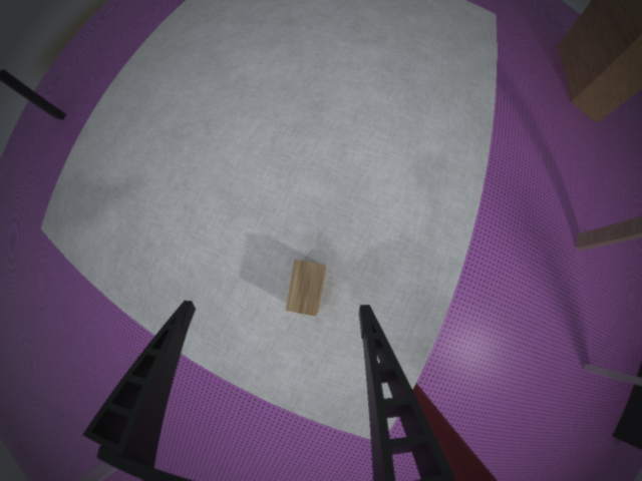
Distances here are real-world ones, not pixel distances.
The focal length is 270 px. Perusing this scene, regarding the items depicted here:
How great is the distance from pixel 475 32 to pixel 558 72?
6.270 feet

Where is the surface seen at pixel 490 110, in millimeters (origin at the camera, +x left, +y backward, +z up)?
(-292, -356, 224)

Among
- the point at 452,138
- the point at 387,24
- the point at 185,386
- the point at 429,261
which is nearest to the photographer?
the point at 429,261

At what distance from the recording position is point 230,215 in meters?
0.351

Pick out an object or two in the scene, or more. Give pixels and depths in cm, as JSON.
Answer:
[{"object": "block", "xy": [306, 288], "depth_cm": 27.9}]

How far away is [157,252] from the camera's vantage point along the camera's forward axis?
13.77 inches

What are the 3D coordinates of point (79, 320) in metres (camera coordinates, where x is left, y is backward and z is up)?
(1.465, -1.092, -0.484)

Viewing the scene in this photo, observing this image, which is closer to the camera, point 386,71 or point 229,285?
point 229,285

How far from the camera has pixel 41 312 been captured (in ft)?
3.672

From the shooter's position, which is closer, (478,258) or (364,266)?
(364,266)

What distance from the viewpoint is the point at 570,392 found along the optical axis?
86.1 centimetres

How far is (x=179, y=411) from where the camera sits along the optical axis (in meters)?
0.990

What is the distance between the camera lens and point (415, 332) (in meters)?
0.312

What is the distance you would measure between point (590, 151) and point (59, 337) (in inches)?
150.07

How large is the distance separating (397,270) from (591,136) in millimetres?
2138

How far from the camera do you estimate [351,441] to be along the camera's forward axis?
3.067ft

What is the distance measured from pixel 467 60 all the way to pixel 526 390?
1.432 m

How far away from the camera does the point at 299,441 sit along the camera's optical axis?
0.947 m
